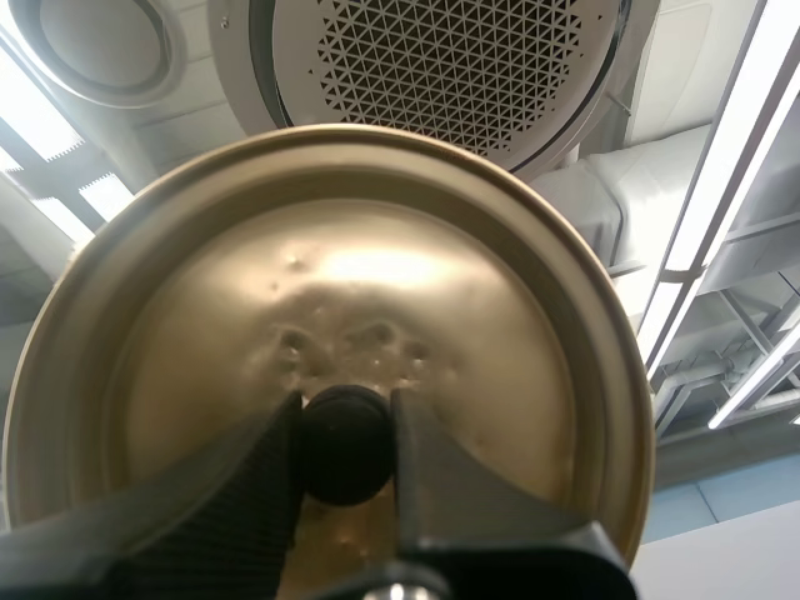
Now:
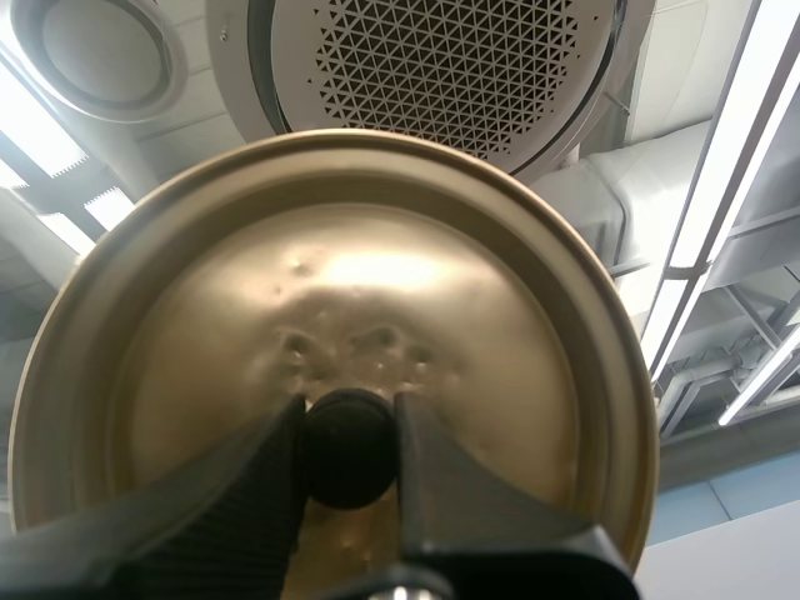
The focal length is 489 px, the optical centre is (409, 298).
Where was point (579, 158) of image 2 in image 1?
[578, 158]
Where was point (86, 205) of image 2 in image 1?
[81, 190]
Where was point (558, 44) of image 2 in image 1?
[561, 42]
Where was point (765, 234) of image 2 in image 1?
[761, 239]
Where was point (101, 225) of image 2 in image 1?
[97, 212]
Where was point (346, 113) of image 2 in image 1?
[347, 105]
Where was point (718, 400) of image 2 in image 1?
[708, 403]
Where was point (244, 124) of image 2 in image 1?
[243, 114]
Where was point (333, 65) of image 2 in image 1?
[334, 56]
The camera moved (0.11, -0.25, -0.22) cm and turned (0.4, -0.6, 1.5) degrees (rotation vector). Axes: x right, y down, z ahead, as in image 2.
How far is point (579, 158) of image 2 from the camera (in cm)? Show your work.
Same point in image 1: (578, 158)
Lens distortion: small
Without the rotation = (578, 158) rotated by (-0.4, 0.6, -1.5) degrees = (580, 157)
Parallax in x = 580 - 579 = 1 px, too small to triangulate
Estimated depth ≈ 189.3 cm
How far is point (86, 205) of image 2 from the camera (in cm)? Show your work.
Same point in image 1: (81, 190)
Lens distortion: small
Without the rotation = (81, 190) rotated by (-0.4, 0.6, -1.5) degrees = (86, 203)
Parallax in y = 203 - 205 = -2 px, too small to triangulate
Estimated depth ≈ 98.6 cm
